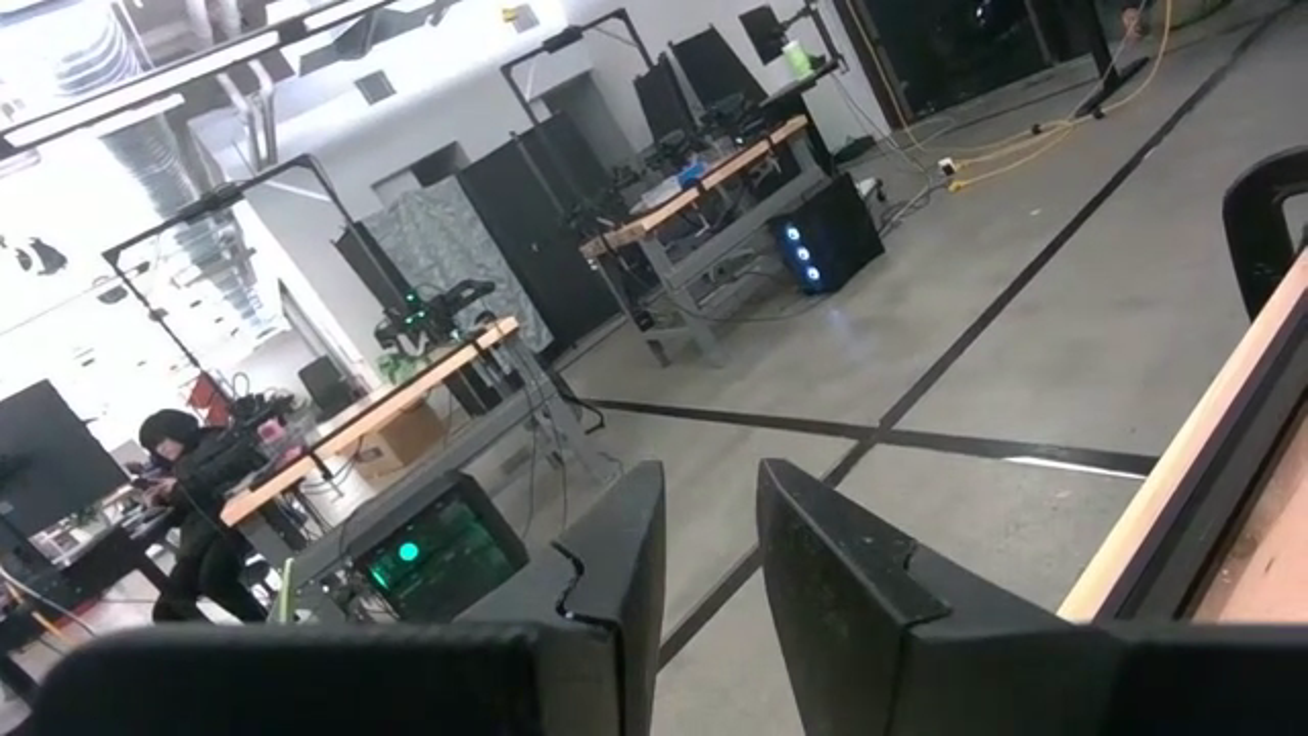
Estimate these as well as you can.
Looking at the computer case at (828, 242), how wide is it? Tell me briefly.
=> Best guess: 0.54 m.
